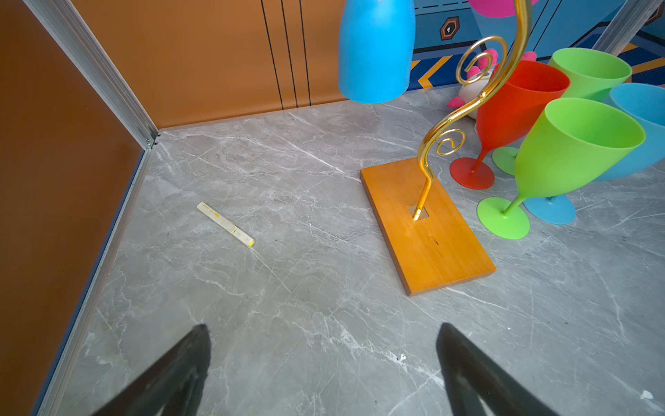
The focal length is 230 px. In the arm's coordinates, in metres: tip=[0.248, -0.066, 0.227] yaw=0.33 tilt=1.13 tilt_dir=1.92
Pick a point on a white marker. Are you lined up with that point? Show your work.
White marker: at (226, 224)
Where the gripper would land if lowered straight down: (330, 377)
Offset right in the image ≈ -0.167 m
Offset up in the image ≈ 0.195 m
Image right, in the arm's axes = (cos(yaw), sin(yaw)) = (cos(0.33), sin(0.33)) = (0.946, 0.324)
Image up, in the arm's axes = (-sin(yaw), cos(yaw)) = (-0.324, 0.946)
Move = offset right × image right + offset up × image up = -0.167 × (0.946, 0.324) + 0.195 × (-0.324, 0.946) = (-0.221, 0.130) m
New position = tip + move = (0.248, -0.066) + (-0.221, 0.130) = (0.027, 0.064) m
Length of the move = √((-0.221)² + 0.130²) = 0.256 m
Lined up (within 0.02 m)? 0.256 ≥ 0.02, so no
